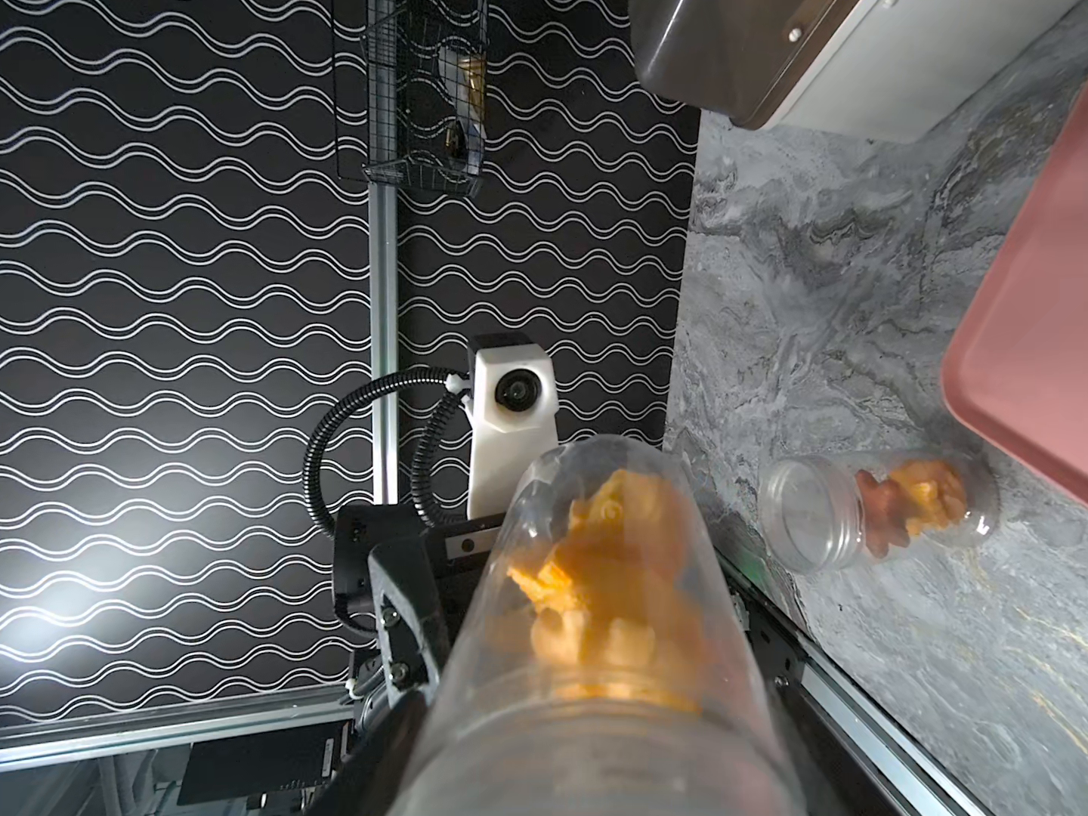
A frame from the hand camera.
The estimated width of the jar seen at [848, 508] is 7 cm.
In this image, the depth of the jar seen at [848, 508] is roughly 28 cm.
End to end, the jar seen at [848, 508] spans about 15 cm.
